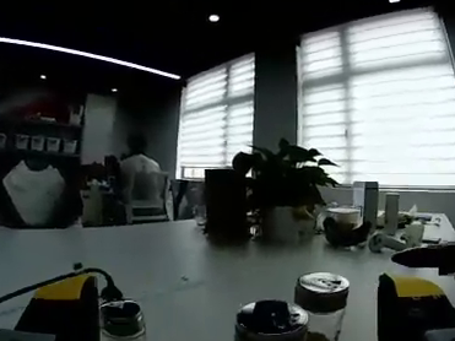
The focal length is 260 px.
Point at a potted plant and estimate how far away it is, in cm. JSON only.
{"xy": [285, 180], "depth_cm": 88.7}
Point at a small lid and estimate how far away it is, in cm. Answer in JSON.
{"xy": [320, 292], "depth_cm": 20.5}
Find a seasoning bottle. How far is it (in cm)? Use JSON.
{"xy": [271, 328], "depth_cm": 14.8}
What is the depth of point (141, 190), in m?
2.485
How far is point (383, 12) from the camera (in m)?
2.047
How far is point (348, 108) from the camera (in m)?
2.396
